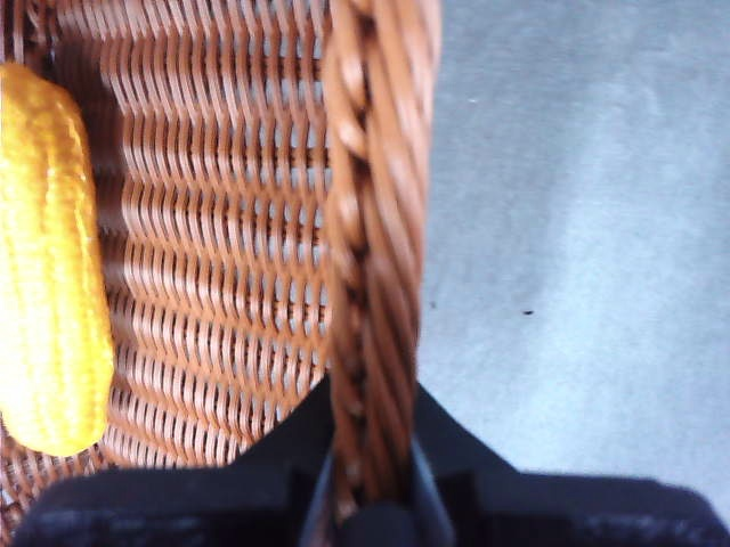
Operator: what depth is the woven basket at pixel [207, 228] at
Use cm. Leave out the unit.
Robot: 18.6
Operator: Quick one: the spot at pixel [608, 57] or the spot at pixel [33, 27], which is farther out from the camera?
Robot: spot at pixel [608, 57]
Operator: Which of the spot at pixel [544, 255] and the yellow corn at pixel [46, 262] is at the front, depth-wise?
Robot: yellow corn at pixel [46, 262]
Operator: in the picture how much farther away the spot at pixel [311, 18] is than the spot at pixel [394, 304]
Use cm. Leave out the unit.
Robot: 7.6
Operator: closest to cam between the spot at pixel [449, 380] and the spot at pixel [429, 528]?
Robot: spot at pixel [429, 528]
Operator: Tell me the distance between the spot at pixel [449, 380] and the woven basket at pixel [207, 228]. Use cm. Leave out the unit.
Robot: 17.5
Operator: How far apart are the spot at pixel [429, 528] and the spot at pixel [608, 57] in real space, point to point? Use cm. Leave out the unit.
Robot: 26.6
Operator: How far is the yellow corn at pixel [46, 262] located from the spot at pixel [311, 18]? Use cm. Leave out the unit.
Robot: 12.8
